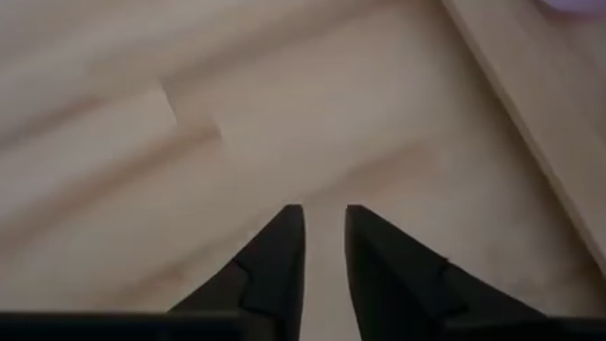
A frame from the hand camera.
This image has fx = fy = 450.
How far is the point at <483, 205> from me, looking through this camera in cm? Round it.
35 centimetres
Report the depth value at the point at <407, 320>. I need it in cm. Round it.
7 centimetres
Estimate how far the point at <483, 205> lies from the point at <198, 178> in the physical scene. I need it in cm. Round it.
22 centimetres
Compute the depth of the point at <64, 50> in camera coordinates. I need it in cm. Round it.
35 centimetres
Depth of the point at <176, 228> from the viewer in cm? Round it.
34 centimetres
Estimate, in the real 3D scene, the distance from the point at <111, 57> to the point at <176, 228>. I need it in cm. Round it.
15 centimetres
